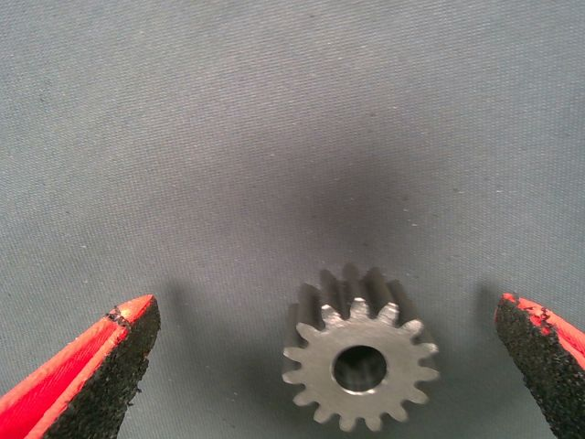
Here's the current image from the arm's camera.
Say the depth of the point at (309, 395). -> 100 millimetres
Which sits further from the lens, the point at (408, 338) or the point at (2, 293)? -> the point at (2, 293)
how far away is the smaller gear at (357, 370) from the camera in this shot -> 107 millimetres
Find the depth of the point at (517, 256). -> 115 millimetres
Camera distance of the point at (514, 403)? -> 128 millimetres
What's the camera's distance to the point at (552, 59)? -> 99 millimetres
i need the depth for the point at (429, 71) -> 100 millimetres
